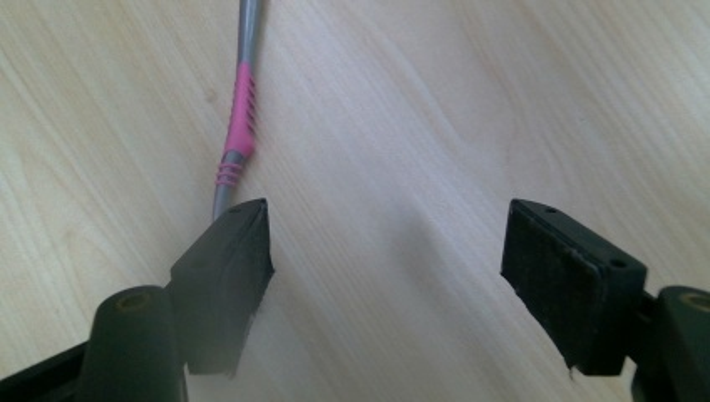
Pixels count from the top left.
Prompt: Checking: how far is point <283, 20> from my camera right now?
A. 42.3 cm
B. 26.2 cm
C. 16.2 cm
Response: C

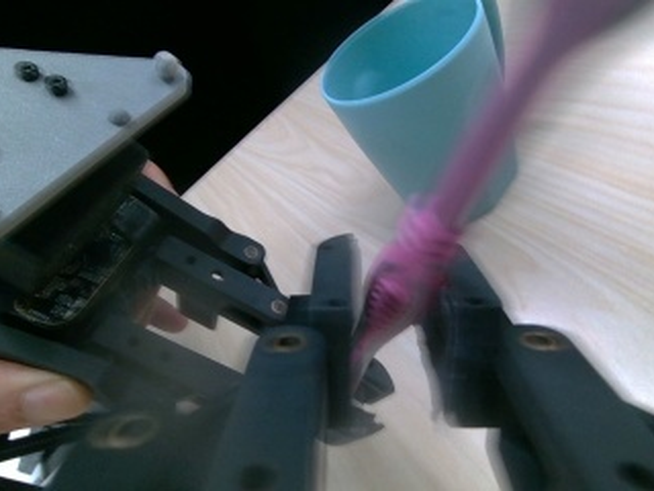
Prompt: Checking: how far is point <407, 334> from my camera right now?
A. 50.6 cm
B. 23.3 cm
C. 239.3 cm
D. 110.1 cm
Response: B

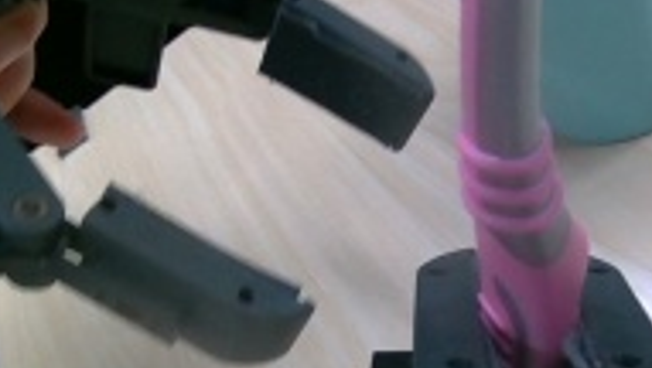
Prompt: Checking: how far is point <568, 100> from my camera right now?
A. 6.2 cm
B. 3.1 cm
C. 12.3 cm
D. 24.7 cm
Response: D

